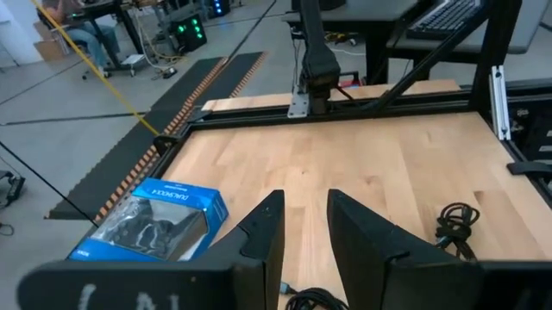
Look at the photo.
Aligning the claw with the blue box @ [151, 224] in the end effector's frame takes 21.8 centimeters left and 20.1 centimeters down.
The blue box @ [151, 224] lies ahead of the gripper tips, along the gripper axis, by 29.0 centimeters.
